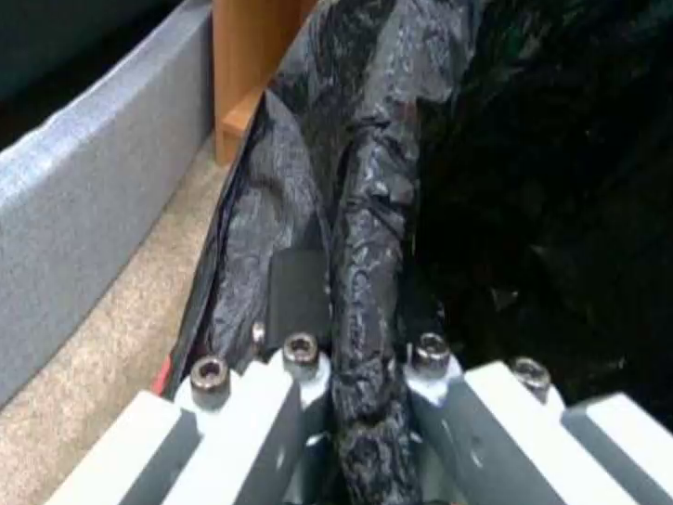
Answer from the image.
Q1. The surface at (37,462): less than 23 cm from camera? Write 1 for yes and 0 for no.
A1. 0

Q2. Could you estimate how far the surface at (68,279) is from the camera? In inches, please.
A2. roughly 18.9 in

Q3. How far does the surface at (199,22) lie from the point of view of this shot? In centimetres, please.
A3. roughly 63.8 cm

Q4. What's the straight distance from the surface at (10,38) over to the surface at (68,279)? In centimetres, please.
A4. roughly 19.3 cm

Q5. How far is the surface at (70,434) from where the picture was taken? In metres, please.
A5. roughly 0.442 m

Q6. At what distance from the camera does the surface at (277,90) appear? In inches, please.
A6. roughly 5.8 in

